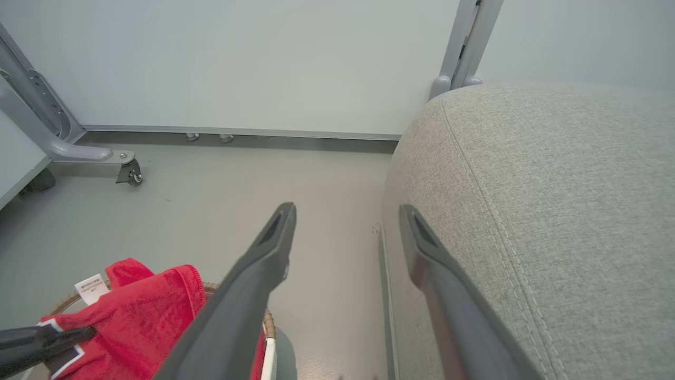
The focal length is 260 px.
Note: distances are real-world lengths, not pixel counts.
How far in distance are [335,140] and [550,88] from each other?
0.50 metres

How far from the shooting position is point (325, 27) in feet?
1.54

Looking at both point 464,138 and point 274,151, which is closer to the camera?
point 464,138

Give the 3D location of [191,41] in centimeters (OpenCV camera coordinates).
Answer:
(-28.7, -28.7, 49.6)

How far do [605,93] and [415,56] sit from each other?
314mm

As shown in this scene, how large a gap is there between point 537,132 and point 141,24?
2.171ft

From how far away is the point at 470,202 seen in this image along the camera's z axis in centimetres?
19.9

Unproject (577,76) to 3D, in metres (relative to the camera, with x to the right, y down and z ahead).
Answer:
(0.485, -0.225, 0.500)

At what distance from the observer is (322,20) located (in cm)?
46.2

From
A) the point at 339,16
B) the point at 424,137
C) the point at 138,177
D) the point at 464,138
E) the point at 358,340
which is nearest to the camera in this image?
the point at 464,138

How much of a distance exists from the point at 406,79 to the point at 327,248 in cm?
37.6

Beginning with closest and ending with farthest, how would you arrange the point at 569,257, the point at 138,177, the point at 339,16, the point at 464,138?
the point at 569,257 < the point at 464,138 < the point at 339,16 < the point at 138,177

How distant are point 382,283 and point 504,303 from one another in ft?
0.98

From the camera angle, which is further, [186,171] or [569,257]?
[186,171]

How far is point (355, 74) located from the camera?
1.727 ft

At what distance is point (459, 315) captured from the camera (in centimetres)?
6.4

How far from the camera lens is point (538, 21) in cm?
44.1

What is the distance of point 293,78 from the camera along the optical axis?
54.0cm

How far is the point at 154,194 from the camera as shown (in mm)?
582

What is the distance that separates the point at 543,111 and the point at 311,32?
1.329ft

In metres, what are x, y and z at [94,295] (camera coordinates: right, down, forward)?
(-0.278, 0.123, 0.281)

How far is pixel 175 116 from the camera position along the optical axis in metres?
0.62
